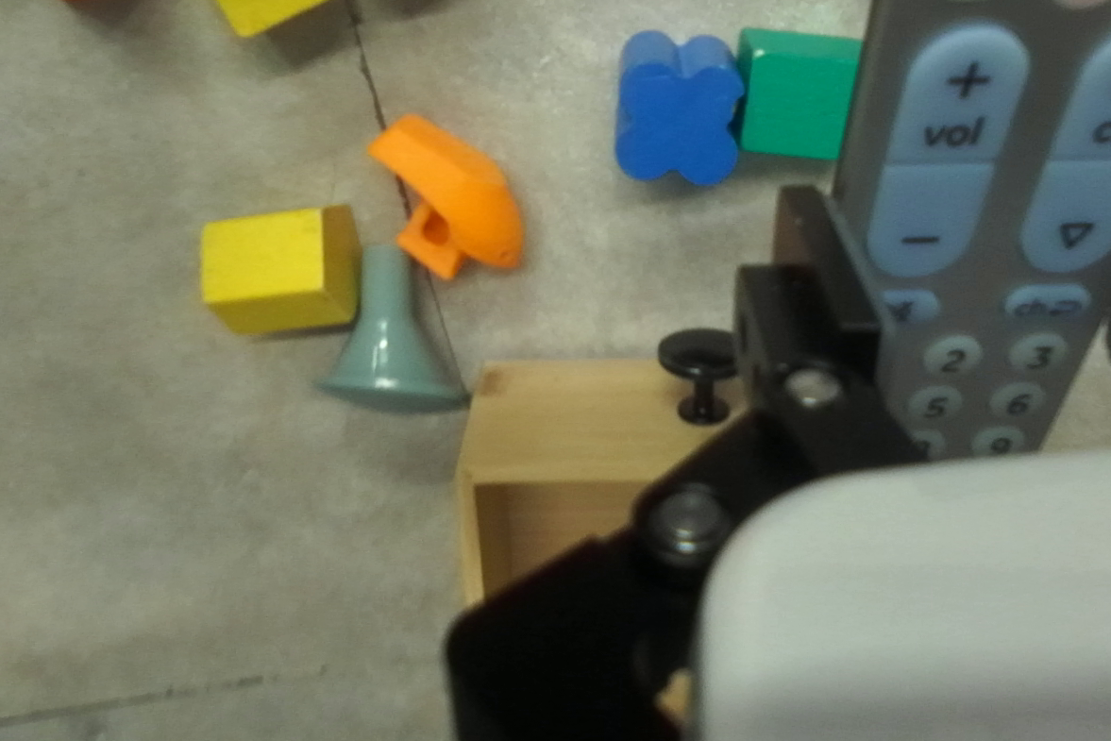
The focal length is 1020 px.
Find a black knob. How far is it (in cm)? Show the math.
Position in the image: (698, 357)
Edges: (697, 328), (697, 424)
Size in pixels = 424 - 328 = 96 px
True size: about 3.1 cm
Distance = focal length * true size / size in pixels = 1020 * 3.1 / 96 = 32.9 cm
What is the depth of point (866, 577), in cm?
7.4
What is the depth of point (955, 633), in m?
0.07
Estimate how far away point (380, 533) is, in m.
0.42
